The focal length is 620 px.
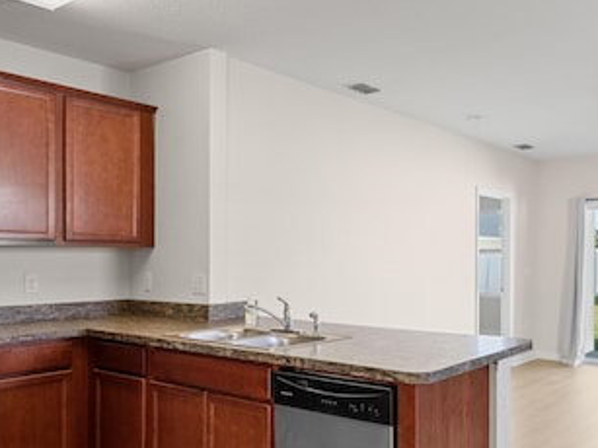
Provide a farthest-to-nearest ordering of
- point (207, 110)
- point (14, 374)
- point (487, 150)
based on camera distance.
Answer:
point (487, 150) > point (207, 110) > point (14, 374)

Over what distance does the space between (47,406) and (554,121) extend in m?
4.46

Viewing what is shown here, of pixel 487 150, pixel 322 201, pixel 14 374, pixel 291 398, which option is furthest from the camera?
pixel 487 150

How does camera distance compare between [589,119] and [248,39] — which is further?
[589,119]

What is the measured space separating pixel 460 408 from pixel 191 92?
2.58 meters

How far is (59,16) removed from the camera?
11.4 ft

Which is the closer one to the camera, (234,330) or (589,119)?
(234,330)

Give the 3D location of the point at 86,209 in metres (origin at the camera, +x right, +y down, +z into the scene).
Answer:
(-1.21, -0.08, 3.87)

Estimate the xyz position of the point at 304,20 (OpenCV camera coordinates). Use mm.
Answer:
(51, -1064, 3340)

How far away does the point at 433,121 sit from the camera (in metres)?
5.55

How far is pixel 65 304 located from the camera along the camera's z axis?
13.2 ft

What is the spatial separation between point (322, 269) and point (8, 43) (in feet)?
7.65

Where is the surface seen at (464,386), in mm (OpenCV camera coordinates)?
(649, 636, 2312)

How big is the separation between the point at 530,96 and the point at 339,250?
1.87 metres

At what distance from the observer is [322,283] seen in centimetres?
449

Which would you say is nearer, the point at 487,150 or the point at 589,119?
the point at 589,119

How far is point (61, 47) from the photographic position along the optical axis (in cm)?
397

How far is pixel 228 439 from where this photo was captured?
107 inches

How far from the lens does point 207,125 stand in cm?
385

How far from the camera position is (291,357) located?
2436 millimetres

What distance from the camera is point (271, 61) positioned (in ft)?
13.3

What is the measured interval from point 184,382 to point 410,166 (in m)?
3.13

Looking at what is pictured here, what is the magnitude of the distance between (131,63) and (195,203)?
3.43 feet
